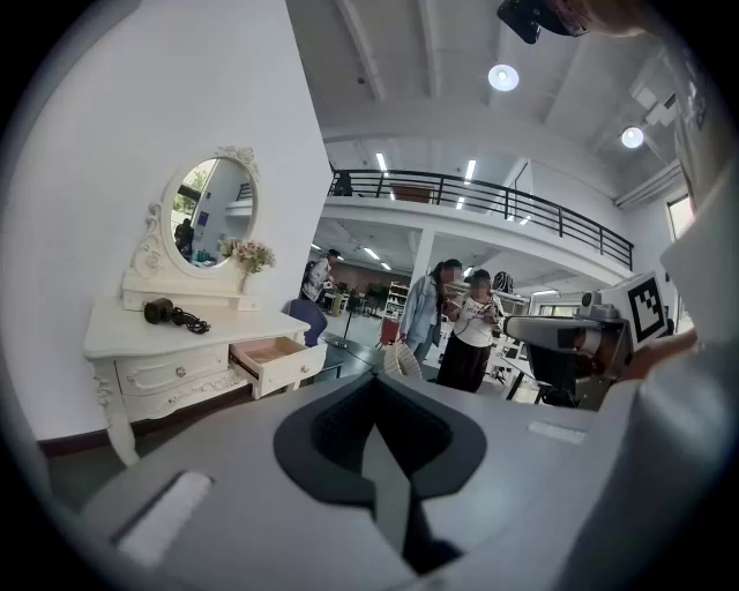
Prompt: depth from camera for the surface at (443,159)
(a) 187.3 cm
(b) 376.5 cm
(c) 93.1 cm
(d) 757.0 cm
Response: b

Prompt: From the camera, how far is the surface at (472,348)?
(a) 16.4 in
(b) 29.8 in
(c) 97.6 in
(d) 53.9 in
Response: d

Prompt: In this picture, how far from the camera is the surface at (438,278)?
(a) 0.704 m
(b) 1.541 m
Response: b

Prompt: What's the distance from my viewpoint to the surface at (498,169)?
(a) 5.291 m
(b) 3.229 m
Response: b

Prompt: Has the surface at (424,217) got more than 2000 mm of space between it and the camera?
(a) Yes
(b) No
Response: a

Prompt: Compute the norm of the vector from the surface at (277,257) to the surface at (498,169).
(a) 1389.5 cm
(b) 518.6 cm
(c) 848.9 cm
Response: b

